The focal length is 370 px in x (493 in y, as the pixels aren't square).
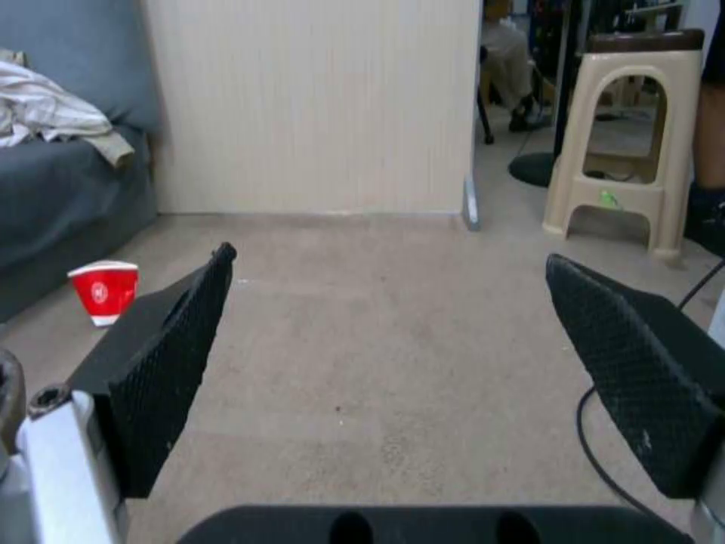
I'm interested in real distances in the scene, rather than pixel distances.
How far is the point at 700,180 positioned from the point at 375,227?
1039 millimetres

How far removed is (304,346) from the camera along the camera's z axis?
0.793 meters

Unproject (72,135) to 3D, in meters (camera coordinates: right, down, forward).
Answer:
(-0.843, -0.294, 1.055)

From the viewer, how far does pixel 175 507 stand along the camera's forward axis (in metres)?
0.515

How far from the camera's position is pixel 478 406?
64.0 centimetres

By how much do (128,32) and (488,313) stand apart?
1266mm

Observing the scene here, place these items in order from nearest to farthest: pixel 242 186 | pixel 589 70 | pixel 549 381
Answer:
pixel 549 381
pixel 589 70
pixel 242 186

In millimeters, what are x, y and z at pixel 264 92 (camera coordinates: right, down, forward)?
(-343, -464, 1275)

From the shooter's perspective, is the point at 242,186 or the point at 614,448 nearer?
the point at 614,448

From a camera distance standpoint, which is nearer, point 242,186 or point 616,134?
point 242,186

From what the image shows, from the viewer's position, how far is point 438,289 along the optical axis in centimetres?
95.4

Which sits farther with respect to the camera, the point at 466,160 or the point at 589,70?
the point at 466,160

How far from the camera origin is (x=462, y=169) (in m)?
1.306

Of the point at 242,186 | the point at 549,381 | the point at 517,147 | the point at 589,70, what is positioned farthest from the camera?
the point at 517,147

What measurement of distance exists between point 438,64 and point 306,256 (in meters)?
0.637

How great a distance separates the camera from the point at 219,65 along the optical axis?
1257 millimetres

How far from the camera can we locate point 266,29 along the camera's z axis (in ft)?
3.978

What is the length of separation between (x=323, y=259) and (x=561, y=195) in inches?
30.10

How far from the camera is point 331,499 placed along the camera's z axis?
520 millimetres

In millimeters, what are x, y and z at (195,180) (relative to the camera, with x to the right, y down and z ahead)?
(-634, -258, 1390)

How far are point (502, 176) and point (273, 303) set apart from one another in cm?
125.2

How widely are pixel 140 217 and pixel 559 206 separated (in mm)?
1423

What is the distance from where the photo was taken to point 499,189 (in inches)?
61.82
